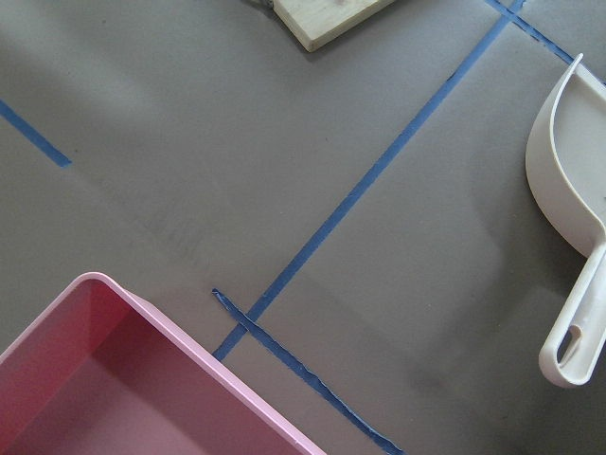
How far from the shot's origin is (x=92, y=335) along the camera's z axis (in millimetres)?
326

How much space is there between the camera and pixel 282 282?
0.372m

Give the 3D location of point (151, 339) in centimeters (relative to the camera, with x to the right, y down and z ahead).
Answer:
(-12.0, 8.7, 35.0)

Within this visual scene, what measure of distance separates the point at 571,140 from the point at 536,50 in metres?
0.099

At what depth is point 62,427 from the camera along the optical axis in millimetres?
333

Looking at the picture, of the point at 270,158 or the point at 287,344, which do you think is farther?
the point at 270,158

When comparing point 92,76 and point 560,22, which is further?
point 560,22

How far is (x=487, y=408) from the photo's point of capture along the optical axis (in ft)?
1.185

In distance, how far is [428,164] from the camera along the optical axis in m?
0.405

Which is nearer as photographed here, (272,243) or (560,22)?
(272,243)

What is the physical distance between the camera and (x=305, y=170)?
1.297 feet

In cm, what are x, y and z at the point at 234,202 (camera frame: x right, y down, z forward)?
(-6.0, -2.4, 38.4)

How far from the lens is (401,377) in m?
0.362

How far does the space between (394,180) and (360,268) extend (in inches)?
3.43

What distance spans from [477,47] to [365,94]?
0.127 m

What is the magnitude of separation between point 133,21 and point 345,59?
0.666ft

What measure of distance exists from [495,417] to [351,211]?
0.679ft

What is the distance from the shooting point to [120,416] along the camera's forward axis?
1.108ft

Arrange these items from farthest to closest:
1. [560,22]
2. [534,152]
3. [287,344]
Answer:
[560,22] > [534,152] > [287,344]

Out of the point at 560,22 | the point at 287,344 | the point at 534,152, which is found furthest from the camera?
the point at 560,22

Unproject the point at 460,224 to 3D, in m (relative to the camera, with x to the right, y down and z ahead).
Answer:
(0.141, -0.005, 0.394)

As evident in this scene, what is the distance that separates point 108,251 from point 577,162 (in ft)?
1.414

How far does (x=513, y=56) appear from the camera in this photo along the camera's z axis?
1.432ft
